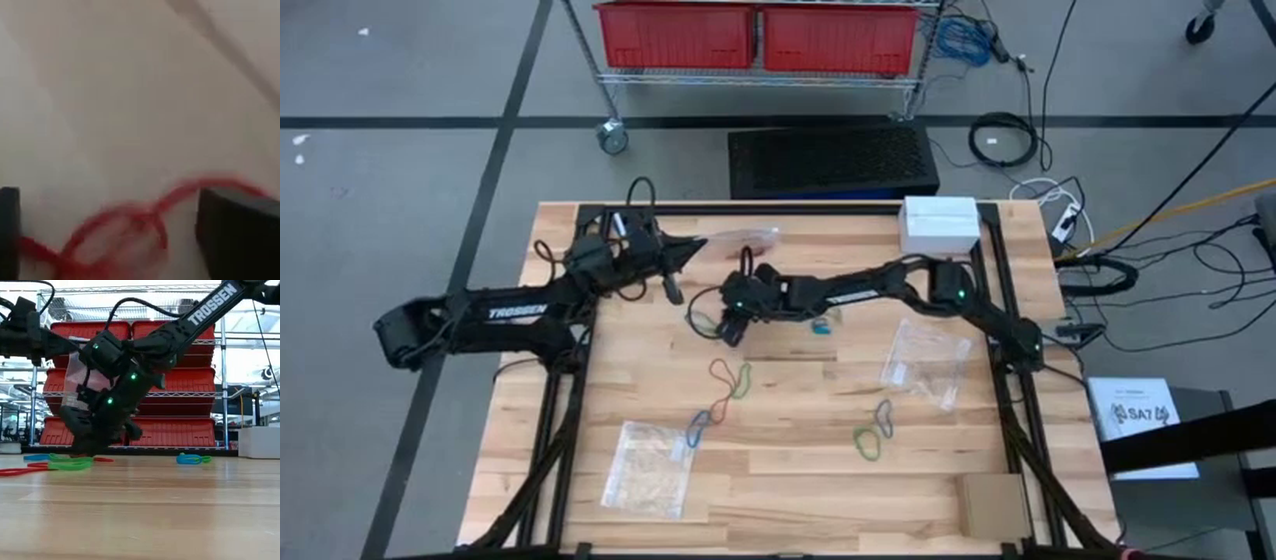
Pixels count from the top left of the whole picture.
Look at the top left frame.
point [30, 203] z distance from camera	10.9 cm.
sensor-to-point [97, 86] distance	12.0 cm.
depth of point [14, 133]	11.4 cm.
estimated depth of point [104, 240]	10.8 cm.
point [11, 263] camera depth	9.0 cm.
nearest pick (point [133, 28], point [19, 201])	Point [19, 201].
